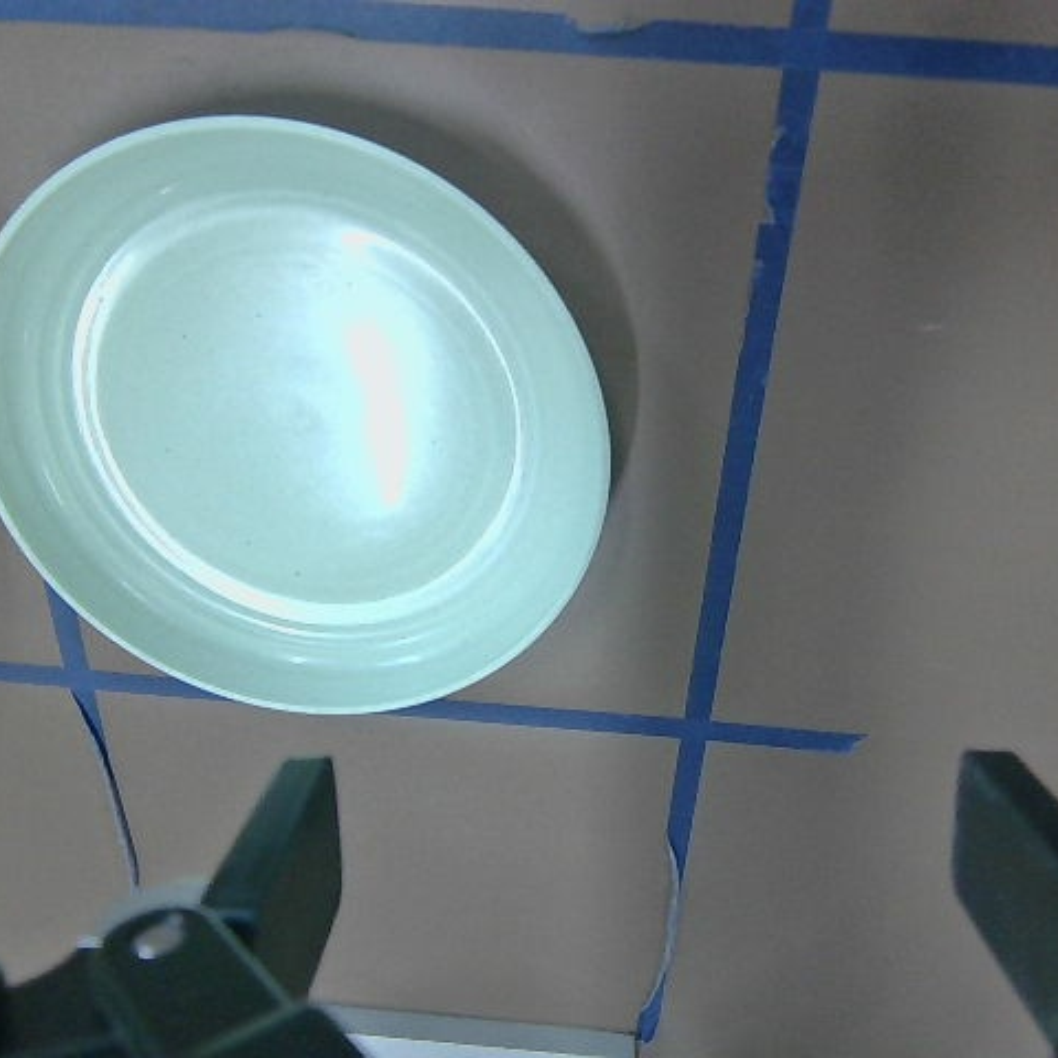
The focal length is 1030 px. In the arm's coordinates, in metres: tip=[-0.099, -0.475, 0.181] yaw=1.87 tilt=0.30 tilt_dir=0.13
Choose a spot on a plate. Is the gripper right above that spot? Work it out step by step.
Plate: at (285, 417)
Where the gripper would land: (648, 371)
Offset right in the image ≈ -0.114 m
Offset up in the image ≈ -0.013 m
Image right, in the arm's axes = (cos(yaw), sin(yaw)) = (cos(1.87), sin(1.87)) = (-0.295, 0.956)
Image up, in the arm's axes = (-sin(yaw), cos(yaw)) = (-0.956, -0.295)
Move = offset right * image right + offset up * image up = -0.114 * (-0.295, 0.956) + (-0.013) * (-0.956, -0.295) = (0.046, -0.105) m
Goal = tip + move = (-0.099, -0.475) + (0.046, -0.105) = (-0.053, -0.580) m
Length of the move = sqrt(0.046^2 + (-0.105)^2) = 0.115 m
Lined up (within 0.02 m)? 0.115 >= 0.02, so no
